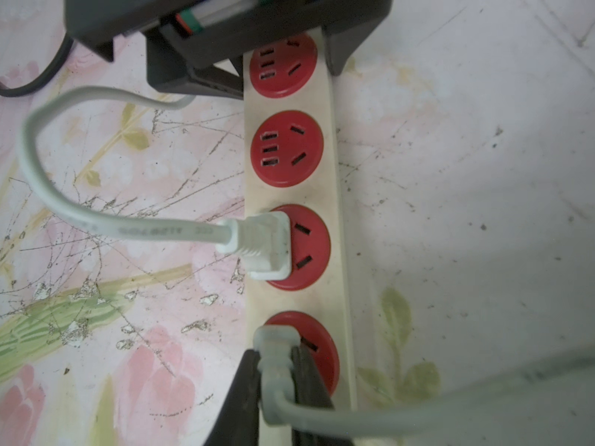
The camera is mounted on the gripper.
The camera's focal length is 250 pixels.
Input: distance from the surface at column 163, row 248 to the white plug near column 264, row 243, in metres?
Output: 0.114
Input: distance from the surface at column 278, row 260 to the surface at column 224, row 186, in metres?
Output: 0.084
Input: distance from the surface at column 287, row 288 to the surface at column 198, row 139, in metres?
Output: 0.128
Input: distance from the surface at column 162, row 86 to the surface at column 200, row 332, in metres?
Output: 0.132
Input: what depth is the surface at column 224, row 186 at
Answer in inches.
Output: 6.6
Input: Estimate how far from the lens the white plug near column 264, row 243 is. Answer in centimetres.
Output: 9.5
